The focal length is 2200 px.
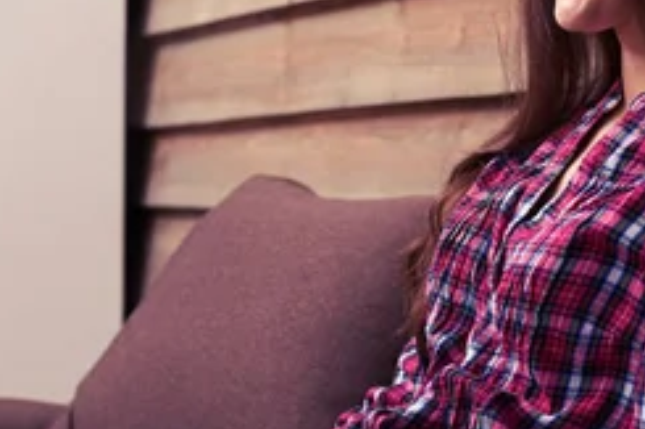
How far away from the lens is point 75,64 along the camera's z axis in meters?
4.00

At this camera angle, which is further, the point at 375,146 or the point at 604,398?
the point at 375,146

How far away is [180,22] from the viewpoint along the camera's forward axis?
3.91 m

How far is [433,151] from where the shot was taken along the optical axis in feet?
9.75

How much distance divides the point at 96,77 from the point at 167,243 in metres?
0.33

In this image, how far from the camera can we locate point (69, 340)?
3956mm

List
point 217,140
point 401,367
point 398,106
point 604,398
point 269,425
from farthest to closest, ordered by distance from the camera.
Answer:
point 217,140
point 398,106
point 269,425
point 401,367
point 604,398

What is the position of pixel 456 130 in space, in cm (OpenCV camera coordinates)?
(18, -11, 291)

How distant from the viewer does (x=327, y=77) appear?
3.32m

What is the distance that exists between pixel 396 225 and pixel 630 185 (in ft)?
2.52

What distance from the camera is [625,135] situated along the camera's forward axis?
175 cm

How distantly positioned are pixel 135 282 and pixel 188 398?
159 cm

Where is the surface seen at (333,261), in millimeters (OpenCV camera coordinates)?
(12, 53, 2479)

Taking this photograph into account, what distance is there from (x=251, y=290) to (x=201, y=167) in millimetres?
1244

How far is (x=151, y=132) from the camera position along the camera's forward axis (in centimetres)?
411

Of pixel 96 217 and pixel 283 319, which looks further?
pixel 96 217

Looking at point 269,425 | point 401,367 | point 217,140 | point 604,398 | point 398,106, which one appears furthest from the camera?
point 217,140

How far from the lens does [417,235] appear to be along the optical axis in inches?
94.1

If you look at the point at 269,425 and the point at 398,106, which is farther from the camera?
the point at 398,106

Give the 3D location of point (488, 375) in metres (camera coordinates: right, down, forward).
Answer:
(0.13, 0.13, 1.74)

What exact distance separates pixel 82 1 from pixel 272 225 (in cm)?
143

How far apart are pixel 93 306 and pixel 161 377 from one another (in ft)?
4.45

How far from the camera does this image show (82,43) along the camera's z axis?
13.1ft
